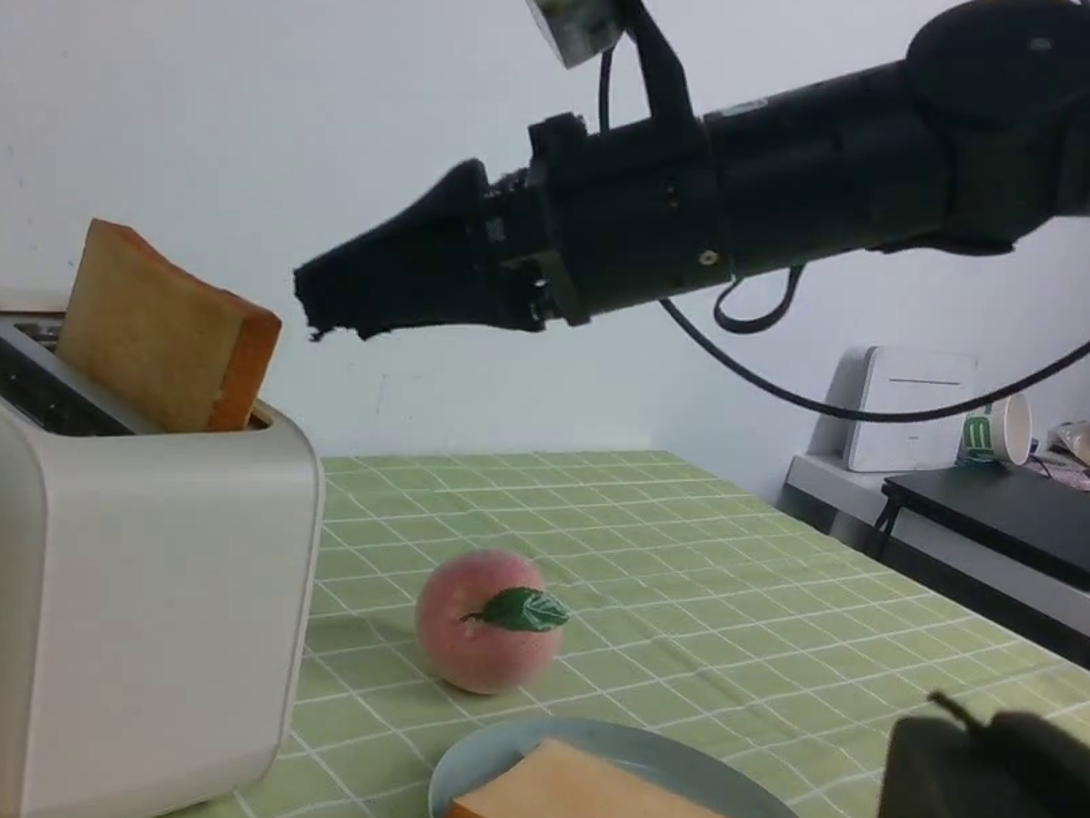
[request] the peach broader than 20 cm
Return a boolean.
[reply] false
